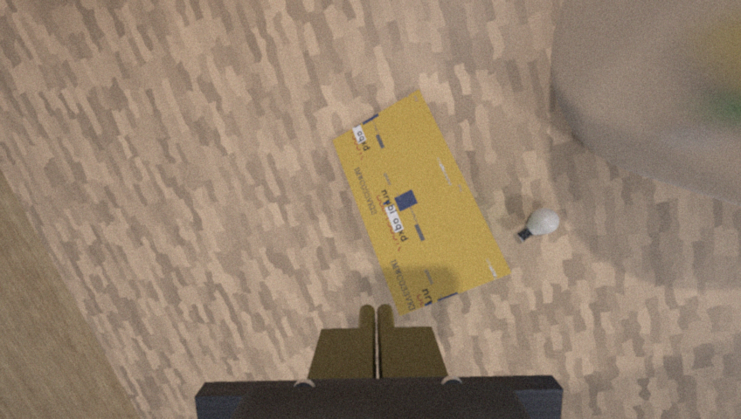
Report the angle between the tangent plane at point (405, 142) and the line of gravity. 63°.
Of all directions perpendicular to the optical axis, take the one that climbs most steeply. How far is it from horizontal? 19°.
